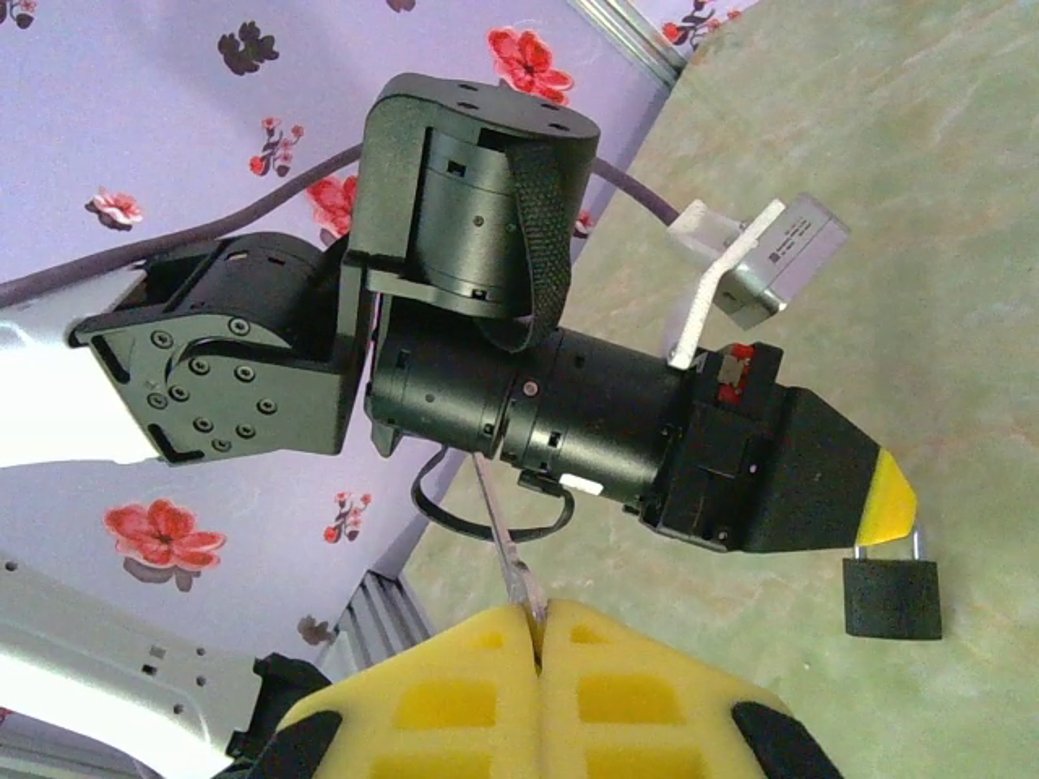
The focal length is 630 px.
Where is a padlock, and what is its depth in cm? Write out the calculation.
Location: (893, 599)
Endpoints: (845, 585), (938, 581)
Span in pixels = √((938 - 845)² + (585 - 581)²) = 93 px
Actual span ≈ 3.2 cm
Distance from the camera = focal length × actual span / span in pixels = 630 × 3.2 / 93 = 21.7 cm
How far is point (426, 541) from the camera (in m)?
0.660
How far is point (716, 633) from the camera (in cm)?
31.1
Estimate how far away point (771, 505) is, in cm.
21.2
